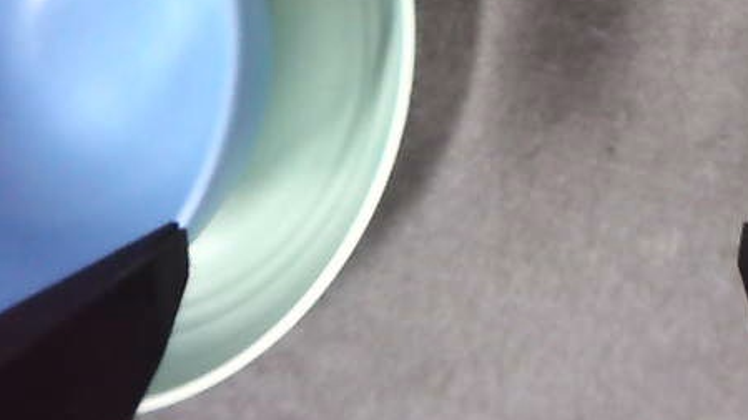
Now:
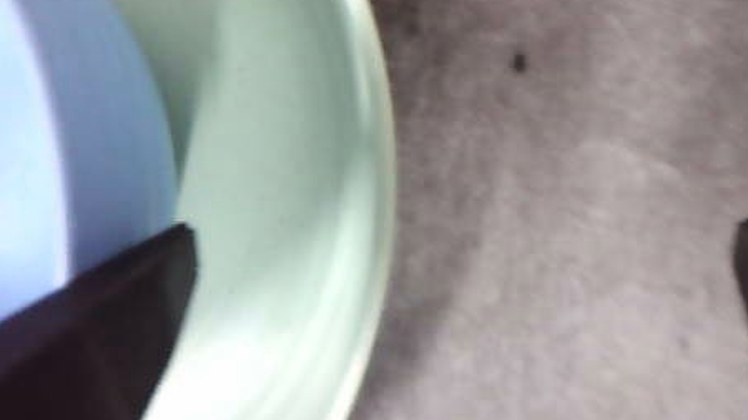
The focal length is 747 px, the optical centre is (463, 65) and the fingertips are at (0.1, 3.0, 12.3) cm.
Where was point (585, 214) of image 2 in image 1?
[543, 68]
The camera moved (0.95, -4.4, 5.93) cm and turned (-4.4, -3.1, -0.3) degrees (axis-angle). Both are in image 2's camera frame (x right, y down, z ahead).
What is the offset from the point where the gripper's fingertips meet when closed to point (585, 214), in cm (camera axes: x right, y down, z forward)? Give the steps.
In image 1: (543, 68)
Lens distortion: small
Without the rotation = (543, 68) rotated by (4.4, 3.1, 0.3) degrees = (585, 11)
Disparity in y = 11 - 214 = -203 px
Pixels from centre = 11 - 65 = -54 px
Depth = (focal length × move down - pixels from centre × move ahead) / disparity = (747 × (-4.4) - (-54) × 5.93) / (-203) = (-3286.8 - (-320.22)) / (-203) = -2966.58 / (-203) = 14.6 cm
Right of the camera = (x - centre x) × depth / focal length = (585 - 463) × 14.6 / 747 = 2.4 cm
Down from the camera = (y - centre y) × depth / focal length = (214 - 65) × 14.6 / 747 = 2.9 cm
From the fingertips = (right, down, depth) - fingertips = (2.4, 2.9, 14.6) - (0.1, 3.0, 12.3) = (2.3, -0.1, 2.3) cm
If I closed now, would that point be between the fingertips? no
